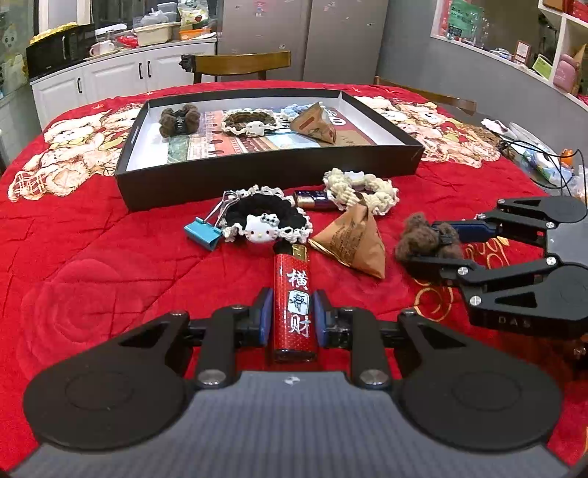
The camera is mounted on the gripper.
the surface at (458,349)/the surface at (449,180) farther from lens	The surface at (449,180).
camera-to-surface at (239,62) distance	38.5 inches.
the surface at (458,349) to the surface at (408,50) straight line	64.9 inches.
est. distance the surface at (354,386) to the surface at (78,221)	10.4 inches.
